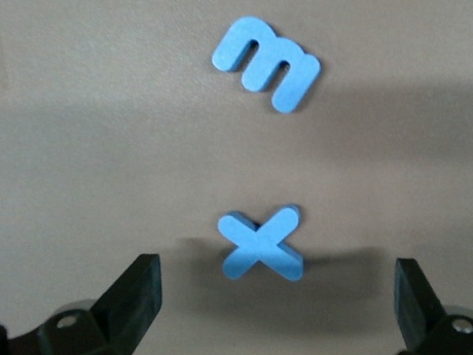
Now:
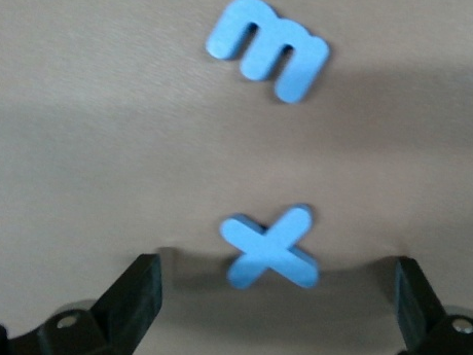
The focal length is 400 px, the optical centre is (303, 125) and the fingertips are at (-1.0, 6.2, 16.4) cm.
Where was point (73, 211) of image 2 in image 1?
[85, 202]
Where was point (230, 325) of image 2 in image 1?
[223, 312]
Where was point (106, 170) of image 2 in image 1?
[116, 166]
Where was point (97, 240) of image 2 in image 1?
[105, 230]
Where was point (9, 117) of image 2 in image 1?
[32, 115]
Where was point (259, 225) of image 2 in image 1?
[252, 223]
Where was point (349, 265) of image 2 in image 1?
[333, 261]
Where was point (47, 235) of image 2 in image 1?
[61, 223]
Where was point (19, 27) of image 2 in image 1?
[45, 35]
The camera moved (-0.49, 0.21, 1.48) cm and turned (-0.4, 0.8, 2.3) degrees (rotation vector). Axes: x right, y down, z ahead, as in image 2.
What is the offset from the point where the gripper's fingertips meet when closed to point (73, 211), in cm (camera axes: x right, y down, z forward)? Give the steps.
Match in image 1: (85, 202)
Lens distortion: small
Without the rotation = (85, 202) rotated by (0.4, -0.8, -2.3) degrees = (81, 209)
Parallax in x = 81 - 73 = 8 px, too small to triangulate
Depth ~ 15.0 cm
Right of the camera = (x - centre x) * depth / focal length = (73 - 303) * 15.0 / 400 = -8.6 cm
Down from the camera = (y - centre y) * depth / focal length = (211 - 125) * 15.0 / 400 = 3.2 cm
Offset = (right, down, depth) - fingertips = (-8.6, 3.2, 15.0) - (-1.0, 6.2, 16.4) = (-7.6, -3.0, -1.4) cm
Between the fingers? no
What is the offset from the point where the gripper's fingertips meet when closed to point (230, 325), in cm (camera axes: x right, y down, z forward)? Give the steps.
Match in image 1: (223, 312)
Lens distortion: small
Without the rotation = (223, 312) rotated by (0.4, -0.8, -2.3) degrees = (225, 312)
Parallax in y = 312 - 325 = -13 px
Pixels from centre = 312 - 125 = 187 px
Depth = (focal length * move down - pixels from centre * move ahead) / parallax = (400 * 0.21 - 187 * 1.48) / (-13) = (84 - 276.76) / (-13) = -192.76 / (-13) = 14.8 cm
Right of the camera = (x - centre x) * depth / focal length = (230 - 303) * 14.8 / 400 = -2.7 cm
Down from the camera = (y - centre y) * depth / focal length = (325 - 125) * 14.8 / 400 = 7.4 cm
Offset = (right, down, depth) - fingertips = (-2.7, 7.4, 14.8) - (-1.0, 6.2, 16.4) = (-1.7, 1.2, -1.6) cm
Between the fingers? maybe
